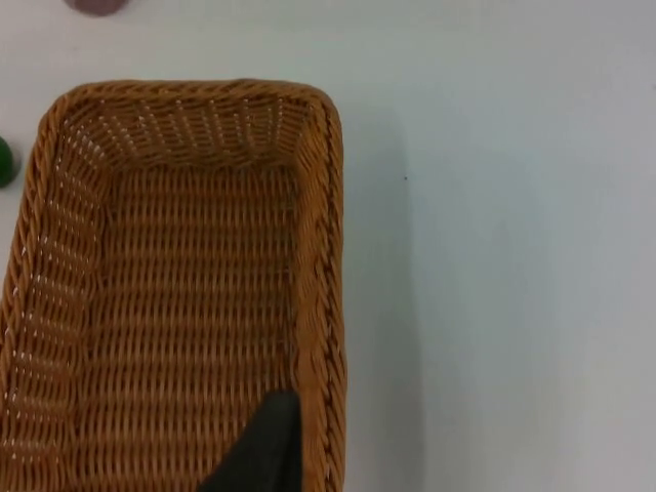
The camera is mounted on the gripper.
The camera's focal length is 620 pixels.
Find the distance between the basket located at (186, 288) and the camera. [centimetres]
42.4 centimetres from the camera.
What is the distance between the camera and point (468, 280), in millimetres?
Roughly 425 millimetres from the viewpoint.
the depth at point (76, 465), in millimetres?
377 millimetres.
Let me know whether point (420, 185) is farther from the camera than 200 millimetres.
yes
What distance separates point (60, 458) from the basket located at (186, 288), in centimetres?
approx 12.7 centimetres
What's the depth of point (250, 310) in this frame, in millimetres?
Somewhere near 416 millimetres.
